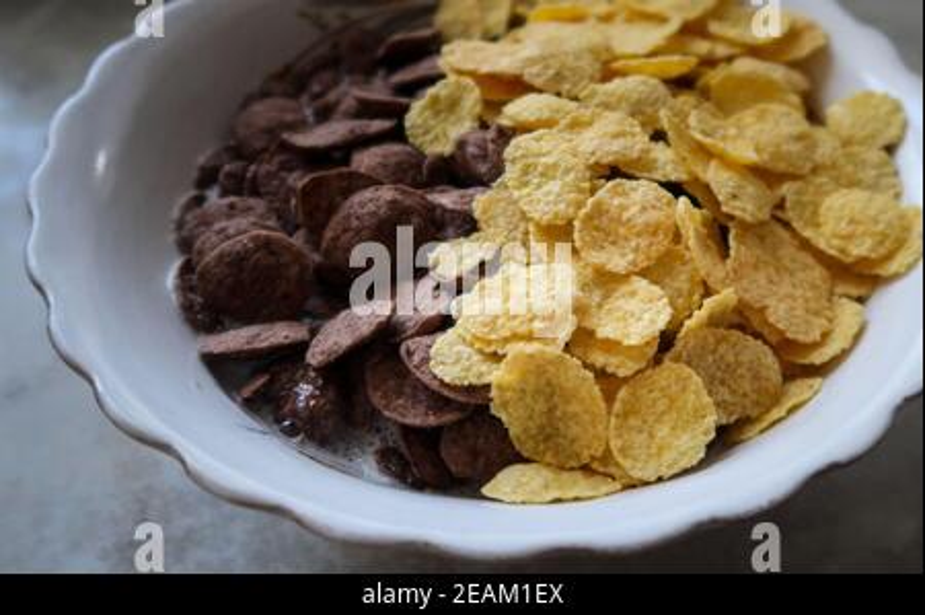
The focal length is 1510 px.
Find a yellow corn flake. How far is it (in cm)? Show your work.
Location: (547, 484)
Edge pixels: (482, 488), (619, 484)
Apparent size = sqrt((619 - 482)**2 + (488 - 484)**2) = 137 px
Actual size ~ 2.4 cm
Depth = focal length * actual size / apparent size = 1510 * 2.4 / 137 = 26.5 cm
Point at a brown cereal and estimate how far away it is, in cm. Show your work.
Location: (377, 223)
Edge pixels: (321, 247), (428, 200)
Apparent size = sqrt((428 - 321)**2 + (247 - 200)**2) = 117 px
Actual size ~ 2.3 cm
Depth = focal length * actual size / apparent size = 1510 * 2.3 / 117 = 29.7 cm
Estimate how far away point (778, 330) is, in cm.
28.5
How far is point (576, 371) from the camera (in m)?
0.269
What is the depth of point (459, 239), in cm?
29.3
